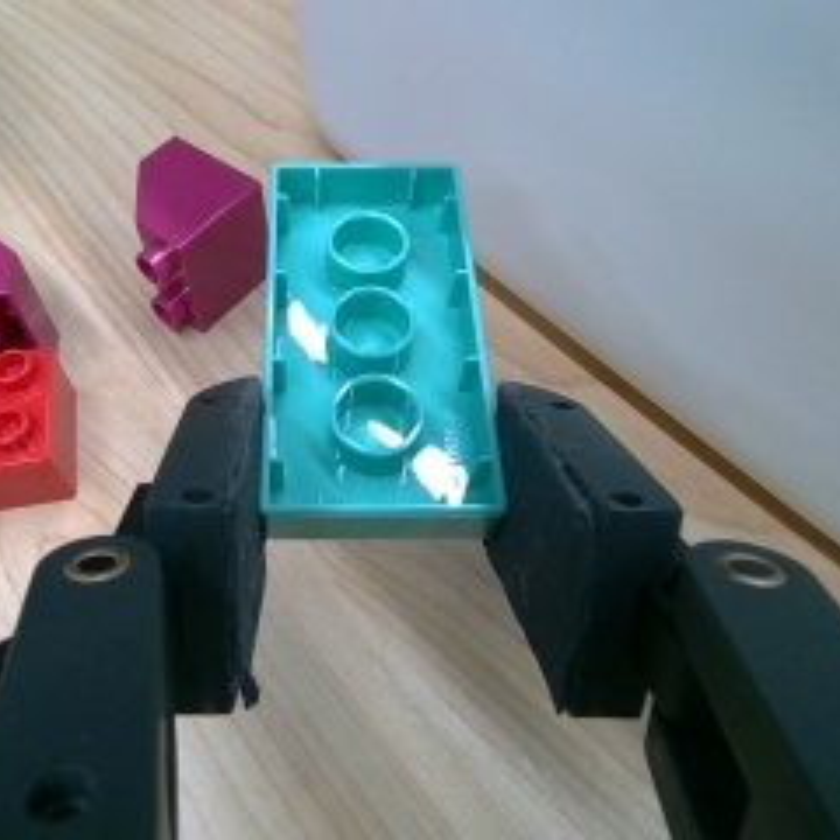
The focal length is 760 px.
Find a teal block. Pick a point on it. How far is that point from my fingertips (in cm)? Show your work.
Where the fingertips would meet: at (376, 464), depth: about 11.2 cm
Teal block: at (376, 439), depth: about 10.7 cm
Ahead = object depth - fingertip depth = 10.7 - 11.2 = -0.5 cm
Right of the fingertips: about 0.0 cm
Down from the fingertips: about -0.4 cm
Distance = sqrt(ahead^2 + right^2 + down^2) = sqrt((-0.5)^2 + 0.0^2 + (-0.4)^2) = 0.6 cm
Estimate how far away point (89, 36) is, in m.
0.28
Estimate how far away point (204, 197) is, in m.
0.18
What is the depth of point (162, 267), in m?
0.18
